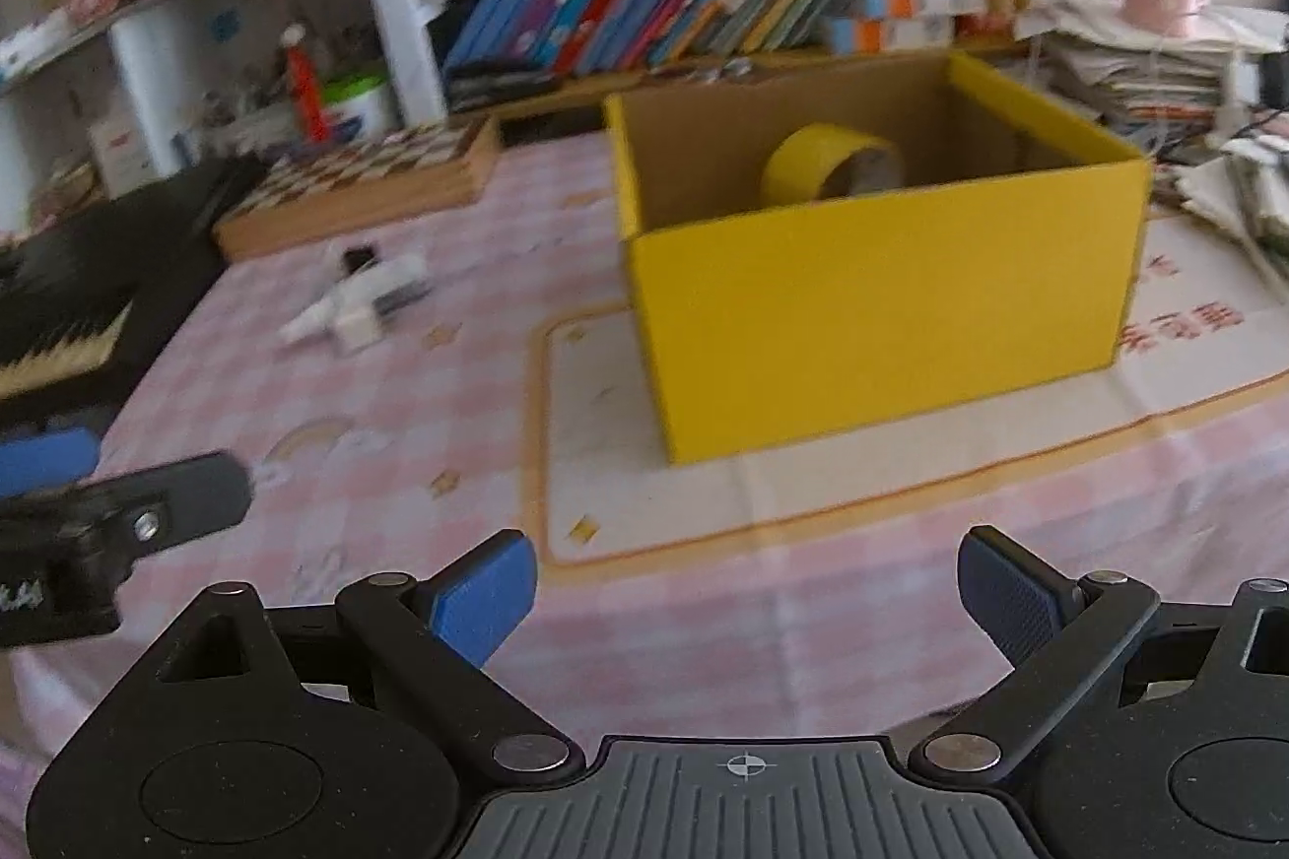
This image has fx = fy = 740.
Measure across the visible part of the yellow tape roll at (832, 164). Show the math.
True size ≈ 8.7 cm
Edges: (762, 171), (898, 151)
Size in the image = √((898 - 762)² + (171 - 151)²) = 137 px
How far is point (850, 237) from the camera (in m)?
0.283
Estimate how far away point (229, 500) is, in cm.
14.6
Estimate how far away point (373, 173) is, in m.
0.606
